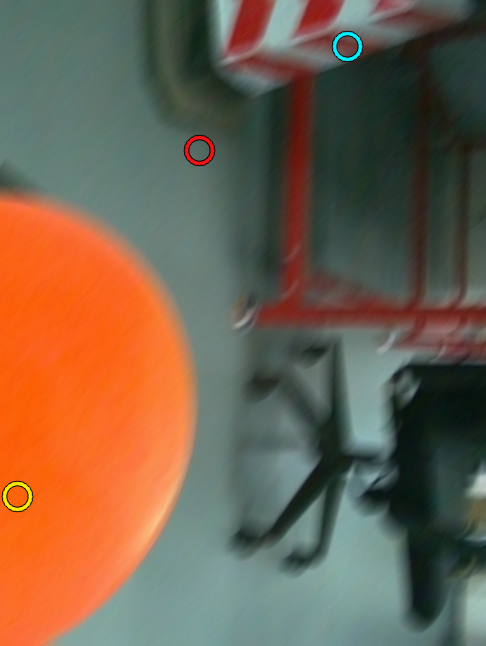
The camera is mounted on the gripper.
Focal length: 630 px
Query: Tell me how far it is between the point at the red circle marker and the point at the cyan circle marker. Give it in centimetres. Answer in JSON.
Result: {"estimate_cm": 34.3}
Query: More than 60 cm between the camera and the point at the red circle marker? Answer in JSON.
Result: {"estimate": true}
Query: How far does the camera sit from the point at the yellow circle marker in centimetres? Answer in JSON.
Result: {"estimate_cm": 6.0}
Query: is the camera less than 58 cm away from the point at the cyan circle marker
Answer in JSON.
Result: {"estimate": false}
